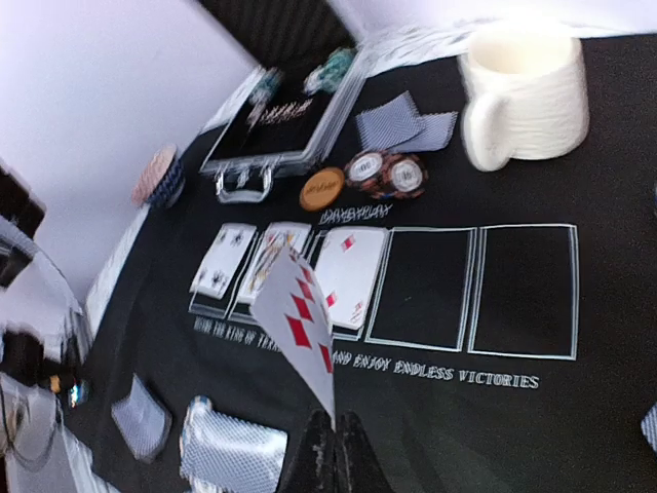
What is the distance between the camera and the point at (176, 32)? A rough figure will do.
about 588 mm
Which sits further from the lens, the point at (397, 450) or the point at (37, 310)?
the point at (37, 310)
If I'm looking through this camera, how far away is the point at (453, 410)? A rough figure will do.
about 196 mm
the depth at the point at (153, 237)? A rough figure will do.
about 518 mm
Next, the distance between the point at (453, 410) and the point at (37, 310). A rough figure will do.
about 801 mm
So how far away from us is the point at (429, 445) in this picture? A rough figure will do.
about 192 mm
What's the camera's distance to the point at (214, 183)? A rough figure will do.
about 490 mm
